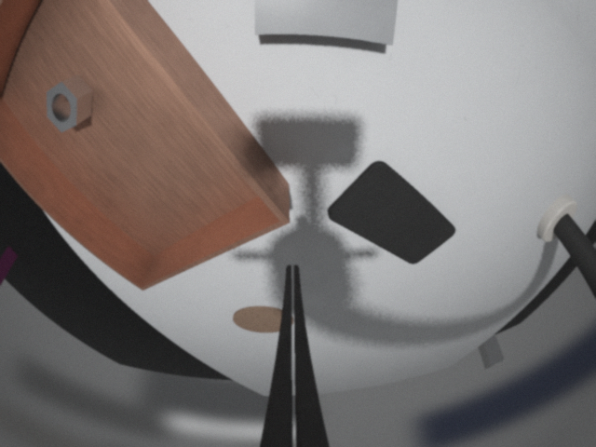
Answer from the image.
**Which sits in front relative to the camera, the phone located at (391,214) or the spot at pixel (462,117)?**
spot at pixel (462,117)

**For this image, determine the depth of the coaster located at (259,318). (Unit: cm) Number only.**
36.6

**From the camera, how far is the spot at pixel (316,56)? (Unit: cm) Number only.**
13.4

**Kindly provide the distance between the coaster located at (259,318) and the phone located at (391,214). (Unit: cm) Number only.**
26.2

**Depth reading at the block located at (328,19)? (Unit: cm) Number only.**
10.4

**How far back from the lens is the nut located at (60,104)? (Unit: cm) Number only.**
11.7

